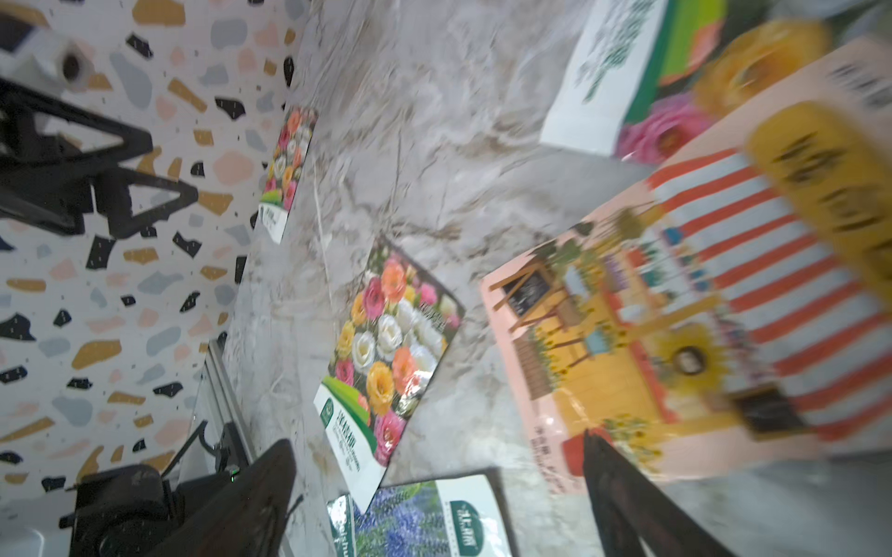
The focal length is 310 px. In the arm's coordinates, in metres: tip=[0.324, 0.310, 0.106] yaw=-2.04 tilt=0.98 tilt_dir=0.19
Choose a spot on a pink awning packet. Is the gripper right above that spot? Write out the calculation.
Pink awning packet: at (676, 314)
Going straight down, the gripper lands at: (554, 420)
Gap right in the picture ≈ 0.055 m
Gap up in the picture ≈ 0.044 m
Picture right, in the arm's axes = (cos(yaw), sin(yaw)) = (cos(-2.04), sin(-2.04)) = (-0.452, -0.892)
Picture up, in the arm's axes = (-sin(yaw), cos(yaw)) = (0.892, -0.452)
Move = gap right × picture right + gap up × picture up = 0.055 × (-0.452, -0.892) + 0.044 × (0.892, -0.452) = (0.014, -0.069) m
New position = tip + move = (0.324, 0.310) + (0.014, -0.069) = (0.338, 0.241) m
Distance to move = √(0.014² + (-0.069)²) = 0.070 m
Lined up (within 0.02 m)? 0.070 ≥ 0.02, so no
